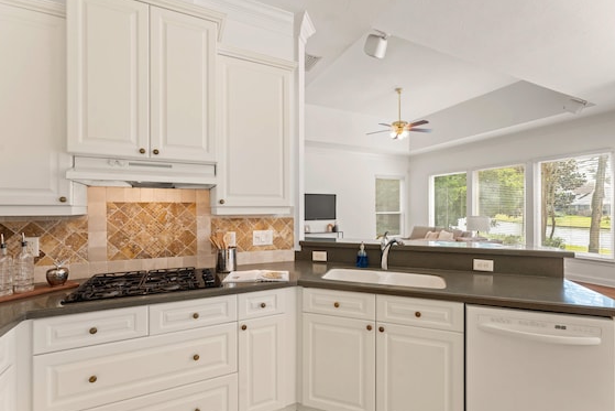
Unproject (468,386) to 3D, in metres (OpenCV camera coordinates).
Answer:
(0.83, 0.94, 1.56)

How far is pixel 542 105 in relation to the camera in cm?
515

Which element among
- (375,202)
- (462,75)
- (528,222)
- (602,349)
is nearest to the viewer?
(602,349)

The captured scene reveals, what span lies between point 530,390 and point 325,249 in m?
1.54

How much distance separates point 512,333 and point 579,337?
0.26 m

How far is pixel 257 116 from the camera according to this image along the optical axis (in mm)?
2219

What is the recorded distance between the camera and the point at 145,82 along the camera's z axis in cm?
179

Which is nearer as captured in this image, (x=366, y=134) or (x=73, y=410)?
(x=73, y=410)

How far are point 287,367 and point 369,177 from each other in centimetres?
634

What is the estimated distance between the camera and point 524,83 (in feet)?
17.7

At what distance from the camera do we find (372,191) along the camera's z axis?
25.6 feet

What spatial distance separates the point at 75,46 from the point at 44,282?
4.46 feet

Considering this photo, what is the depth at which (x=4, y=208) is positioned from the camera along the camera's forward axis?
1568 millimetres

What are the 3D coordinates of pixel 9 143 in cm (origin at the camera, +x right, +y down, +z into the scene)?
(-152, -31, 157)

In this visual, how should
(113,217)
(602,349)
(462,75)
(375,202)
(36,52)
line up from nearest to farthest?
1. (602,349)
2. (36,52)
3. (113,217)
4. (462,75)
5. (375,202)

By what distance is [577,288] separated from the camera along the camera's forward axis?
168 centimetres

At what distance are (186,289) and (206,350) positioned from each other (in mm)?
366

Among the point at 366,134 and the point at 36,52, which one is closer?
the point at 36,52

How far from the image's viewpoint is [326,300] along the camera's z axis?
1869 mm

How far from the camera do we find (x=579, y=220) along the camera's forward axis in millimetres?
5370

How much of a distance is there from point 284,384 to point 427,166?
7364 millimetres

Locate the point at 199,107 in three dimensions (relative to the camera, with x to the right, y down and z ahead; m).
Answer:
(-0.68, -0.61, 1.93)

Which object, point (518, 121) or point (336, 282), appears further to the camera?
point (518, 121)
